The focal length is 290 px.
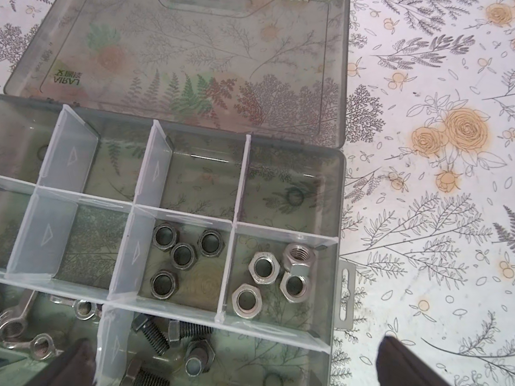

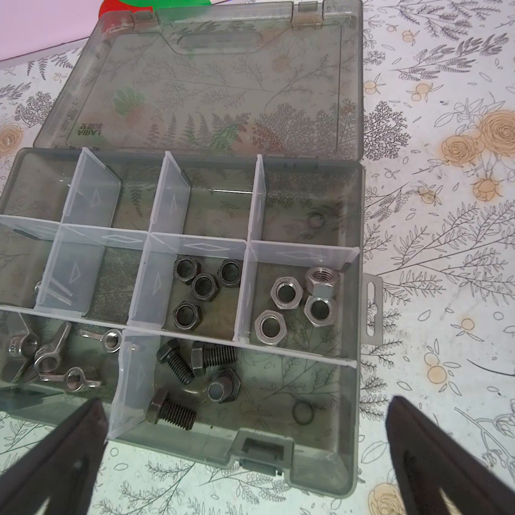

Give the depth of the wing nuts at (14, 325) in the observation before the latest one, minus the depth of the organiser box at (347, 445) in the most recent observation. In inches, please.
2.1 in.
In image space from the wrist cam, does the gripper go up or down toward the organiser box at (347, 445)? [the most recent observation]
Down.
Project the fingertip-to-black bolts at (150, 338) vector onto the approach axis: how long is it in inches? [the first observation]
3.5 in.
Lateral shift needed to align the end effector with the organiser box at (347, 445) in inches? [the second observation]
2.4 in to the right.
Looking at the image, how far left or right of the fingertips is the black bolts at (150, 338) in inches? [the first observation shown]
2.6 in to the left.
